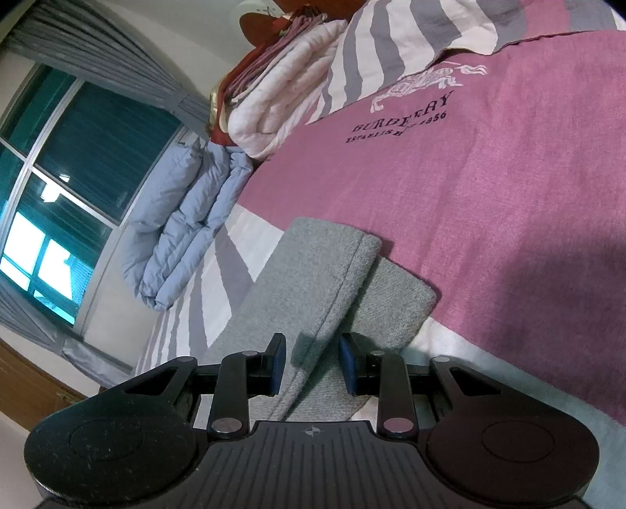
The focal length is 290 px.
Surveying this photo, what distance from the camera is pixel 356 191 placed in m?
0.25

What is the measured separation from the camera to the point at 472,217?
0.14 metres

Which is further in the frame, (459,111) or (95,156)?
(95,156)

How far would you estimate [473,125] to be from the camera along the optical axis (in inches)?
6.55

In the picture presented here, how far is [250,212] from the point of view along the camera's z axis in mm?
549

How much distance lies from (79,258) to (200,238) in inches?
52.82

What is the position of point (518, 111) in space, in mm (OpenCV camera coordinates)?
(134, -107, 136)

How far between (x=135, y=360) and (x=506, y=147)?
2089 millimetres

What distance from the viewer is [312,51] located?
0.67 meters

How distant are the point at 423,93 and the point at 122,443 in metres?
0.34

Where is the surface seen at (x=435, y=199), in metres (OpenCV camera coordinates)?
(0.075, -0.046, 0.168)

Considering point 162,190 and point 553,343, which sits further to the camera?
point 162,190

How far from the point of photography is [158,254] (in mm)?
783

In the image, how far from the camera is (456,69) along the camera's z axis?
0.22m

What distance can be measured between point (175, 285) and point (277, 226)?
1.838ft

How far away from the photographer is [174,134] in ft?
4.89

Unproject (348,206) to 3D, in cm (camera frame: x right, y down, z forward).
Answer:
(2.9, -5.9, 25.1)

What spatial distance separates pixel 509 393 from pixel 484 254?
7.9 centimetres

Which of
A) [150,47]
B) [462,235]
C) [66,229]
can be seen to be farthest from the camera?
[66,229]

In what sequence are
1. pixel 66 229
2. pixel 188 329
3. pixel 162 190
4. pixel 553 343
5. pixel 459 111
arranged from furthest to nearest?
pixel 66 229, pixel 162 190, pixel 188 329, pixel 459 111, pixel 553 343

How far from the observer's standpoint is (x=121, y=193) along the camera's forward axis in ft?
4.75

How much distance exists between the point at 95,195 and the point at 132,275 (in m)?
1.12
